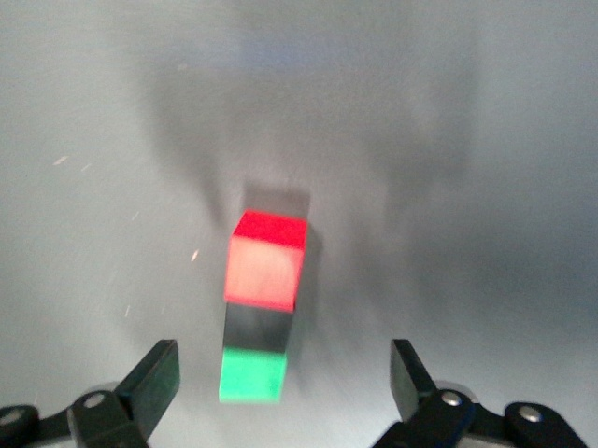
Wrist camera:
> depth from camera for the surface at (307, 142)
Give it in inches. Round it.
7 inches
> Does the photo show a red cube?
yep
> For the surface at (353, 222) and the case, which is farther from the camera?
not in view
